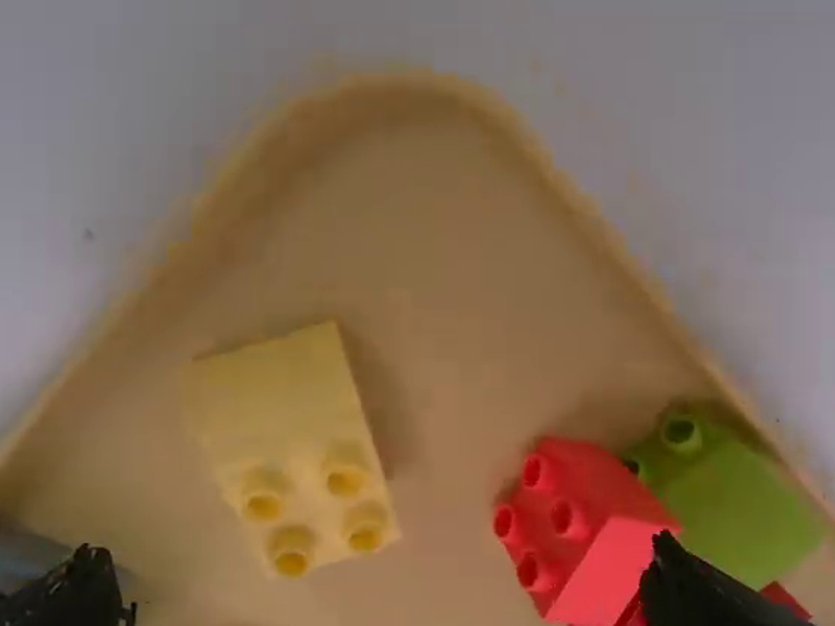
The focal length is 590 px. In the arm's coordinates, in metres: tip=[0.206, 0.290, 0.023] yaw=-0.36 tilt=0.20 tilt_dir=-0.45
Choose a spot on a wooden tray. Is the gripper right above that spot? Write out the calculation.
Wooden tray: at (452, 243)
Going straight down, the gripper lands at: (350, 482)
Error right in the picture ~ 0.026 m
Error up in the picture ~ 0.041 m
Picture right, in the arm's axes = (cos(yaw), sin(yaw)) = (cos(-0.36), sin(-0.36)) = (0.936, -0.352)
Picture up, in the arm's axes = (-sin(yaw), cos(yaw)) = (0.352, 0.936)
Move = error right * picture right + error up * picture up = 0.026 * (0.936, -0.352) + 0.041 * (0.352, 0.936) = (0.039, 0.029) m
Target = tip + move = (0.206, 0.290) + (0.039, 0.029) = (0.245, 0.319) m
Length of the move = sqrt(0.039**2 + 0.029**2) = 0.049 m
Lined up (within 0.02 m)? 0.049 >= 0.02, so no
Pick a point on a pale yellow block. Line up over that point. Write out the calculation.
Pale yellow block: at (293, 444)
Going straight down, the gripper lands at: (350, 482)
Error right in the picture ~ -0.010 m
Error up in the picture ~ 0.008 m
Picture right, in the arm's axes = (cos(yaw), sin(yaw)) = (cos(-0.36), sin(-0.36)) = (0.936, -0.352)
Picture up, in the arm's axes = (-sin(yaw), cos(yaw)) = (0.352, 0.936)
Move = error right * picture right + error up * picture up = -0.010 * (0.936, -0.352) + 0.008 * (0.352, 0.936) = (-0.007, 0.011) m
Target = tip + move = (0.206, 0.290) + (-0.007, 0.011) = (0.199, 0.301) m
Length of the move = sqrt((-0.007)**2 + 0.011**2) = 0.013 m
Lined up before the move (within 0.02 m)? 0.013 < 0.02, so yes
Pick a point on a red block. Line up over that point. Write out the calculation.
Red block: at (580, 528)
Going straight down, the gripper lands at: (350, 482)
Error right in the picture ~ 0.048 m
Error up in the picture ~ -0.015 m
Picture right, in the arm's axes = (cos(yaw), sin(yaw)) = (cos(-0.36), sin(-0.36)) = (0.936, -0.352)
Picture up, in the arm's axes = (-sin(yaw), cos(yaw)) = (0.352, 0.936)
Move = error right * picture right + error up * picture up = 0.048 * (0.936, -0.352) + (-0.015) * (0.352, 0.936) = (0.040, -0.031) m
Target = tip + move = (0.206, 0.290) + (0.040, -0.031) = (0.246, 0.259) m
Length of the move = sqrt(0.040**2 + (-0.031)**2) = 0.051 m
Lined up before the move (within 0.02 m)? 0.051 >= 0.02, so no
